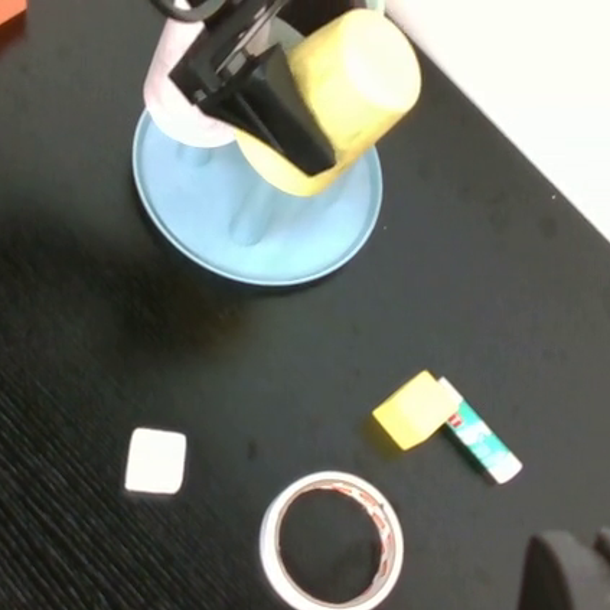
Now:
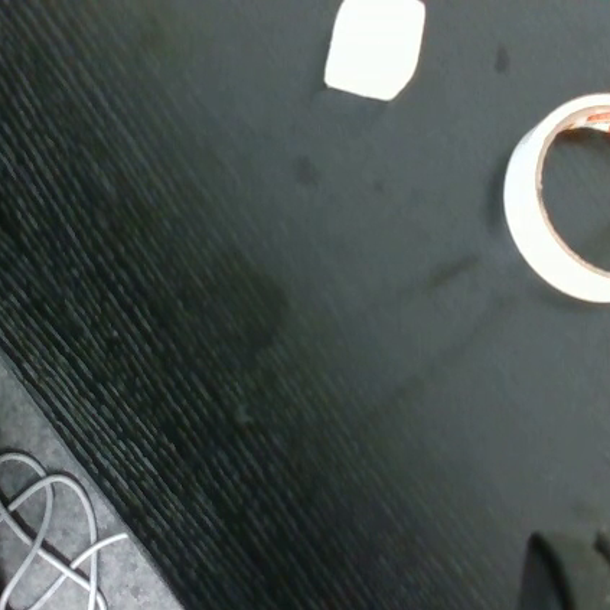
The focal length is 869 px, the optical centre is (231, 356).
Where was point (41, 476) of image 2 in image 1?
out of view
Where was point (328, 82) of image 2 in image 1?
[128, 488]
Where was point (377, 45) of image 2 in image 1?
[155, 467]
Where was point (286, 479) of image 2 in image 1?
out of view
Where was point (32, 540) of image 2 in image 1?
out of view
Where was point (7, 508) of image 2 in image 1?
out of view
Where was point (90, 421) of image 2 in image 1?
out of view
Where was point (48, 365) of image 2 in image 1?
out of view
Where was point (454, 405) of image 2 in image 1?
out of view
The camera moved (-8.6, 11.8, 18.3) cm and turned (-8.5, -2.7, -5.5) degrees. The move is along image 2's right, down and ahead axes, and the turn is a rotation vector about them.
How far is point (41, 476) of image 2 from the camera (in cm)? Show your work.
Match in image 1: out of view, so can't triangulate
Estimated depth ≈ 112.7 cm
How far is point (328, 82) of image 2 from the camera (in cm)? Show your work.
Match in image 1: (128, 488)
Lens distortion: small
With the camera's turn undone = (128, 488) rotated by (8.5, 2.7, 5.5) degrees = (164, 350)
Shift in y = 350 - 82 = 268 px
Pixels from centre = 350 - 356 = -6 px
Depth = (focal length · move down - pixels from centre · move ahead) / shift = (869 · 11.8 - (-6) · 18.3) / 268 = (10254.2 - (-109.8)) / 268 = 10364 / 268 = 38.7 cm
